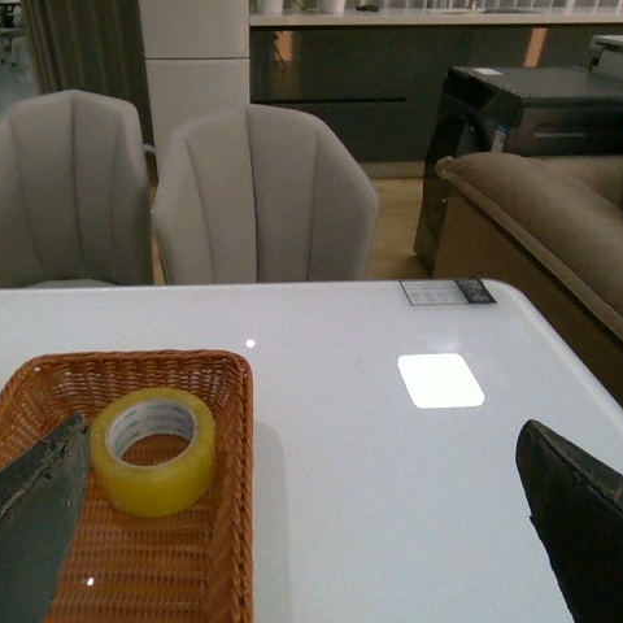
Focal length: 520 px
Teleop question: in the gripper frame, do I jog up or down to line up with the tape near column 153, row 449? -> down
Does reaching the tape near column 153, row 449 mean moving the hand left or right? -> left
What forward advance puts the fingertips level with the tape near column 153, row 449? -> around 0.306 metres
